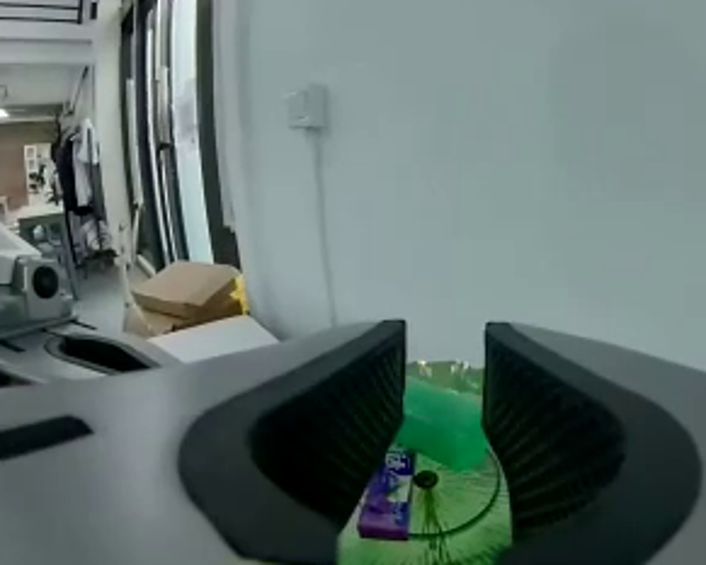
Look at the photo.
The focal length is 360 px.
Of the surface at x=238, y=83 and the surface at x=391, y=282, the one farther from the camera is the surface at x=238, y=83.
Of the pair the surface at x=581, y=294 and the surface at x=217, y=124, the one farther out is the surface at x=217, y=124.
The estimated depth of the surface at x=588, y=37 from the camera is 28.6 cm.
In camera coordinates, the surface at x=124, y=18 has a depth of 309.8 cm.
The camera sees the surface at x=394, y=73 at a depth of 50.6 cm.
